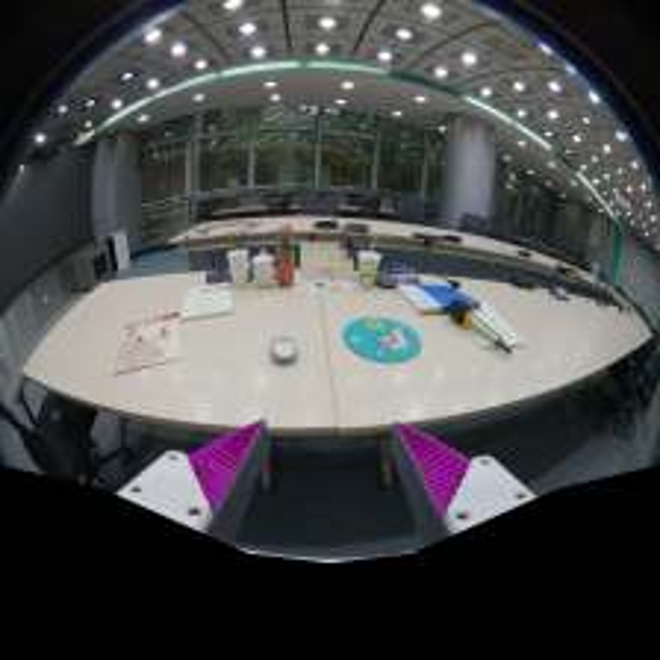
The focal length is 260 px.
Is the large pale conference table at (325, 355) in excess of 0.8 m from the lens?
no
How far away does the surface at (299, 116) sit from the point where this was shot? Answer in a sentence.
The distance between the lens and the surface at (299, 116) is 3.95 m.
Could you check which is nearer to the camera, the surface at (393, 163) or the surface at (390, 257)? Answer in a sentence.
Of the surface at (393, 163) and the surface at (390, 257), the one in front from the camera's view is the surface at (390, 257).
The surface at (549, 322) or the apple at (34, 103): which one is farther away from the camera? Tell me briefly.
I don't see an apple.
